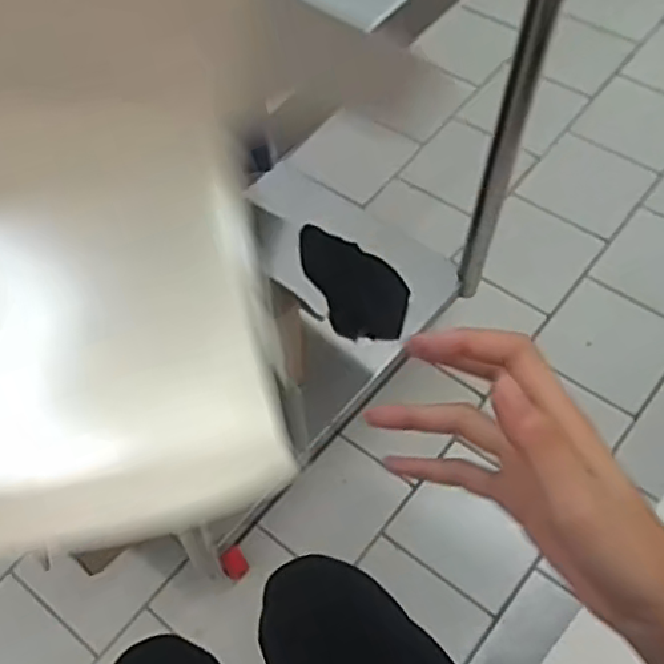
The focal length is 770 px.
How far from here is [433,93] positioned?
159.7 centimetres

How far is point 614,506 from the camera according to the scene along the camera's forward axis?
0.970 feet

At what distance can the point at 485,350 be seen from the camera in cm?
33.2

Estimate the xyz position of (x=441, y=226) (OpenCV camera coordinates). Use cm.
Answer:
(19.1, -18.6, 146.5)

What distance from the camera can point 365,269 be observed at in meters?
1.183

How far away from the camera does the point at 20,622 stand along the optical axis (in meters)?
1.015

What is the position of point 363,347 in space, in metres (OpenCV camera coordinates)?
(0.041, 0.027, 1.136)

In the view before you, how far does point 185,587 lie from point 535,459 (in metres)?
0.895

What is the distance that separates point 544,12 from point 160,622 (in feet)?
2.921

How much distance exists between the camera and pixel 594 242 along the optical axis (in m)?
1.429

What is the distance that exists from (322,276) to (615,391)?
0.532m

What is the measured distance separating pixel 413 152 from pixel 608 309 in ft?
1.698

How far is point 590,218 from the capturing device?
1590 millimetres

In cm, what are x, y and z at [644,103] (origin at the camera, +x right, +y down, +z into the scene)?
(61.8, -45.3, 168.6)

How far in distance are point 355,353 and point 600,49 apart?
3.028 ft

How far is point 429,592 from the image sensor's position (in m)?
1.105

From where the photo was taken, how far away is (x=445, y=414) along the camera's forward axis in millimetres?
361
